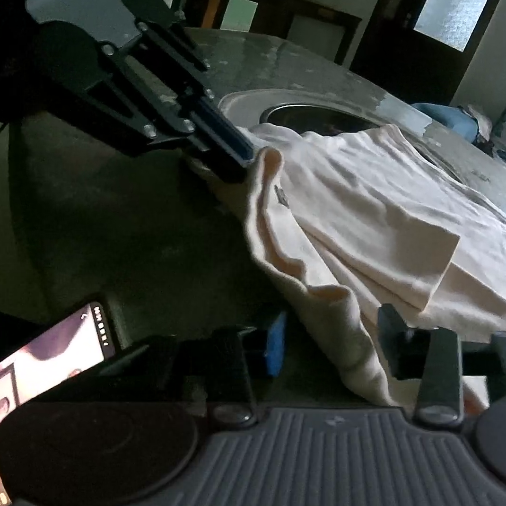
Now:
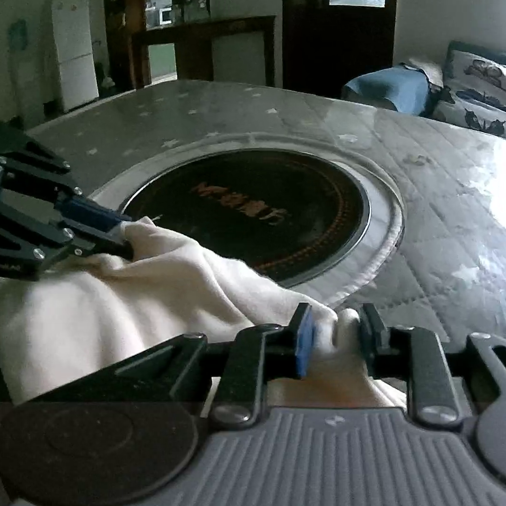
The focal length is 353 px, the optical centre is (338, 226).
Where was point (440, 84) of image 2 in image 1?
[486, 138]
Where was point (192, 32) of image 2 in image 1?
[286, 2]
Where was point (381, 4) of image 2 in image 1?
[459, 47]
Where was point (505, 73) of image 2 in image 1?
out of view
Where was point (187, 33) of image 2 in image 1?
[281, 1]
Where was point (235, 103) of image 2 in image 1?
[342, 80]
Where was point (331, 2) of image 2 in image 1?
[416, 27]
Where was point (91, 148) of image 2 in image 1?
[221, 60]
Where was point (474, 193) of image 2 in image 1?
out of view
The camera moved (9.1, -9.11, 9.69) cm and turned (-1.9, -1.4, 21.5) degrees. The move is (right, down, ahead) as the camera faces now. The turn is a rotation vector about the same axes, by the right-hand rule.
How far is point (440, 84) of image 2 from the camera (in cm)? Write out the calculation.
In image 1: (486, 138)
Lens distortion: too large to triangulate
Estimated depth ≈ 160.3 cm
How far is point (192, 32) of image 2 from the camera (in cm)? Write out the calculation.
In image 1: (286, 2)
Lens distortion: too large to triangulate
Estimated depth ≈ 208.2 cm
